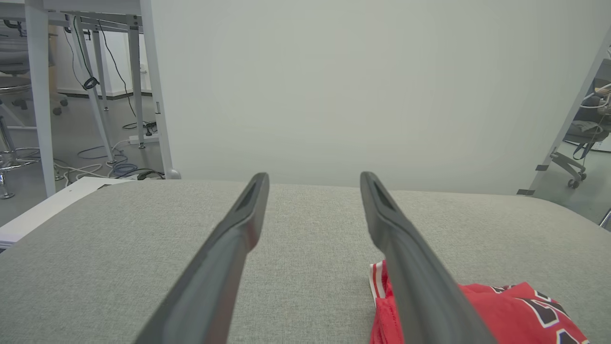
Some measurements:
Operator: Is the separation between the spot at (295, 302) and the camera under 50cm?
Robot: yes
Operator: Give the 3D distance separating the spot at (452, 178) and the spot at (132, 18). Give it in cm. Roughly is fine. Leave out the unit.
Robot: 160
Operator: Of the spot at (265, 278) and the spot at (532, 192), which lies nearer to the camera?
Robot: spot at (265, 278)
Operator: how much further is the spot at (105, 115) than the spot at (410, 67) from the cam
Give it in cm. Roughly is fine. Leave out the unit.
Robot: 146
